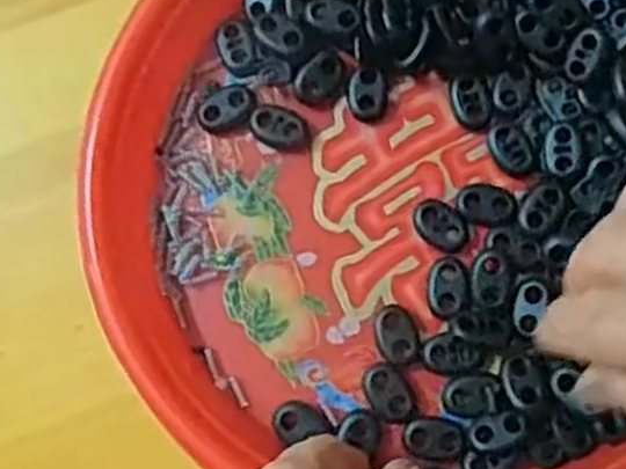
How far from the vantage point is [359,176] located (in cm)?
33.2

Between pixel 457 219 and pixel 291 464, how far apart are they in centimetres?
10.6

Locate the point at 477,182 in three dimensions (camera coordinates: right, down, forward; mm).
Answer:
(60, -19, 329)

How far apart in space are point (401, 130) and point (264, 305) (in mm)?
80

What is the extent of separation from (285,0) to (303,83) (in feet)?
0.107

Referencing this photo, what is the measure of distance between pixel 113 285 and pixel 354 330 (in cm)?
8.2

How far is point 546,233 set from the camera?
0.313m

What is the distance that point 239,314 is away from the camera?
0.327 meters

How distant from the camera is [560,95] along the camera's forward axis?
326 millimetres

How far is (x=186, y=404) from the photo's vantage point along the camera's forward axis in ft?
0.992

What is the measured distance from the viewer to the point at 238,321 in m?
0.327

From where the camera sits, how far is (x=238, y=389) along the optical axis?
32.4cm

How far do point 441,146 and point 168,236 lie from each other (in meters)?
0.103

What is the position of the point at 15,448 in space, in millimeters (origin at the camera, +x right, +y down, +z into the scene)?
(-101, 74, 334)

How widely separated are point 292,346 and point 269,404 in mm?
21

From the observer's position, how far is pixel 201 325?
0.328 meters

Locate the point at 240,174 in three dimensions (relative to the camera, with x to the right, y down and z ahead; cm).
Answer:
(-2.5, -2.2, 33.5)

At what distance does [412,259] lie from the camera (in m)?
0.327
